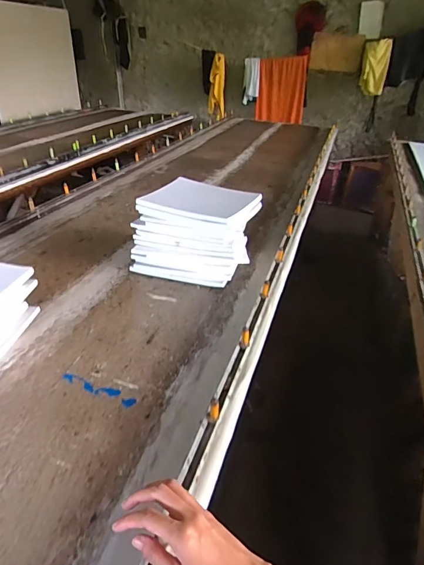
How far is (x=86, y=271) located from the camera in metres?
1.06

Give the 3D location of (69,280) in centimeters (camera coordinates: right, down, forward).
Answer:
(-38.4, -0.6, 100.8)

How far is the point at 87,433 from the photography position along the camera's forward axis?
0.62m

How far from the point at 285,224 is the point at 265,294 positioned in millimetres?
468

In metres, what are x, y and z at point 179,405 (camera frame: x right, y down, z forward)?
(-0.059, 0.223, 0.680)

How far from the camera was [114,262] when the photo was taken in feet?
3.60

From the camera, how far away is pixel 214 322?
88.1 centimetres

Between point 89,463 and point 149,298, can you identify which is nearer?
point 89,463

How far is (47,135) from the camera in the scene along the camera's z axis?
2.42 meters

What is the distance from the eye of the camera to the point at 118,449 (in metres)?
0.60

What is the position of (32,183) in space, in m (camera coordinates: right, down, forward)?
(-0.864, -0.477, 1.808)

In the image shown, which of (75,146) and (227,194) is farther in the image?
(75,146)

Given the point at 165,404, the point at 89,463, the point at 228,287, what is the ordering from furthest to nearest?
the point at 228,287
the point at 165,404
the point at 89,463

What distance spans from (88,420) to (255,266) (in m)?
0.63

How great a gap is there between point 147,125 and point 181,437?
8.289ft

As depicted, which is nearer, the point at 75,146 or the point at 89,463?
the point at 89,463

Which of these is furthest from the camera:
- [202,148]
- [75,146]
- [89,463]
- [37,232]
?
[202,148]

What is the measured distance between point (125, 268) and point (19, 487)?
0.62m

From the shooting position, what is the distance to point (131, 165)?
1.82 m

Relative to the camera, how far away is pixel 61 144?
1.99 m

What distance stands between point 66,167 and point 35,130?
2.564ft

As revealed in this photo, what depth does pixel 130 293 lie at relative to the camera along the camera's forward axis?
96.8cm

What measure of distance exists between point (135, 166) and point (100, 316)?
1.17 metres
